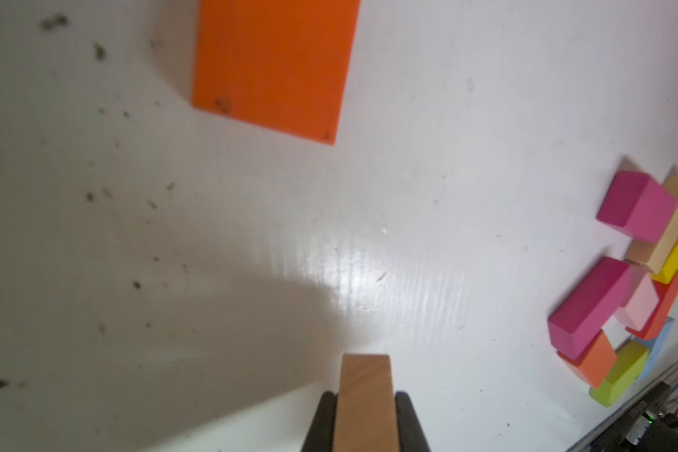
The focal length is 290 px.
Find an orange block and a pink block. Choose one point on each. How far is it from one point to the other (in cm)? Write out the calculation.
Orange block: pixel (275, 28), depth ≈ 5.5 cm
Pink block: pixel (584, 312), depth ≈ 17.2 cm
Offset across the image ≈ 16.5 cm
Depth offset = 17.2 - 5.5 = 11.7 cm
Straight-line distance = √(offset across the image² + depth offset²) = √(16.5² + 11.7²) = 20.2 cm
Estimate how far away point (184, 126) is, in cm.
6.4
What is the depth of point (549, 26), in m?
0.106
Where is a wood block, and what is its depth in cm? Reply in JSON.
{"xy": [645, 254], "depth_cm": 19.9}
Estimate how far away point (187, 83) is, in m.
0.062
